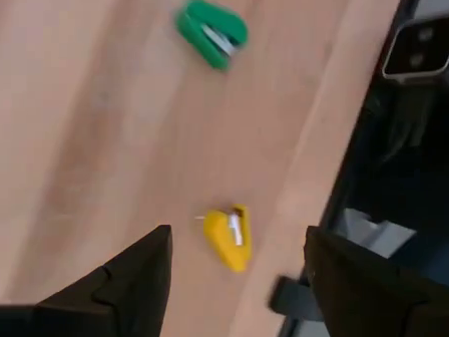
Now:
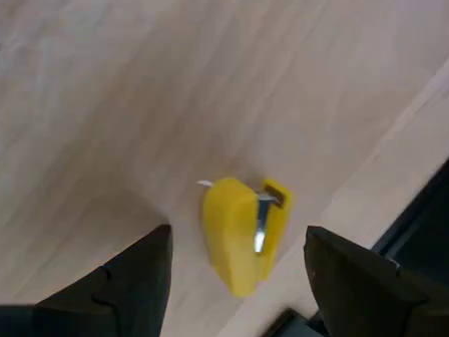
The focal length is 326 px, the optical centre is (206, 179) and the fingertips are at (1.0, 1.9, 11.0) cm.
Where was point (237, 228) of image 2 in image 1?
[222, 235]
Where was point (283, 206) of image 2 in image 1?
[243, 215]
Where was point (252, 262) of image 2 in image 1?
[237, 251]
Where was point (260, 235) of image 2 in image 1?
[238, 235]
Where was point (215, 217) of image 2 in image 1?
[208, 232]
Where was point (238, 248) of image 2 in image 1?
[226, 246]
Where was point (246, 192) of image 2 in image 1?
[222, 215]
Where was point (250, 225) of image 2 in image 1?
[229, 231]
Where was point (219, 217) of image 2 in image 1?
[210, 232]
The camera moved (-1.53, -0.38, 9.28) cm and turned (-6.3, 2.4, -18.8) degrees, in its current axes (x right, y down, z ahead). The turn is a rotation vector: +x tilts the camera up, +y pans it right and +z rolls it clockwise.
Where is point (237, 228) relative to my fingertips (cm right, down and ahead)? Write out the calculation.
In image 1: (222, 235)
Lens distortion: small
Without the rotation = (222, 235) rotated by (6.3, -2.4, 18.8) degrees = (196, 199)
Parallax in x = 196 - 237 = -41 px
Pixels from centre = 196 - 206 = -10 px
Depth = (focal length · move right - pixels from centre · move ahead) / parallax = (326 · (-1.53) - (-10) · 9.28) / (-41) = (-498.78 - (-92.8)) / (-41) = -405.98 / (-41) = 9.9 cm
Right of the camera = (x - centre x) · depth / focal length = (237 - 206) · 9.9 / 326 = 0.9 cm
Down from the camera = (y - centre y) · depth / focal length = (228 - 179) · 9.9 / 326 = 1.5 cm
From the fingertips = (right, down, depth) - fingertips = (0.9, 1.5, 9.9) - (1.0, 1.9, 11.0) = (-0.1, -0.4, -1.1) cm
Between the fingers? yes
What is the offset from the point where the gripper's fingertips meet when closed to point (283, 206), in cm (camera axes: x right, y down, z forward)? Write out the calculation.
In image 1: (243, 215)
Lens distortion: small
Without the rotation = (243, 215) rotated by (6.3, -2.4, 18.8) degrees = (222, 187)
Parallax in x = 222 - 283 = -61 px
Pixels from centre = 222 - 206 = 16 px
Depth = (focal length · move right - pixels from centre · move ahead) / parallax = (326 · (-1.53) - 16 · 9.28) / (-61) = (-498.78 - 148.48) / (-61) = -647.26 / (-61) = 10.6 cm
Right of the camera = (x - centre x) · depth / focal length = (283 - 206) · 10.6 / 326 = 2.5 cm
Down from the camera = (y - centre y) · depth / focal length = (206 - 179) · 10.6 / 326 = 0.9 cm
From the fingertips = (right, down, depth) - fingertips = (2.5, 0.9, 10.6) - (1.0, 1.9, 11.0) = (1.5, -1.0, -0.4) cm
Between the fingers? maybe
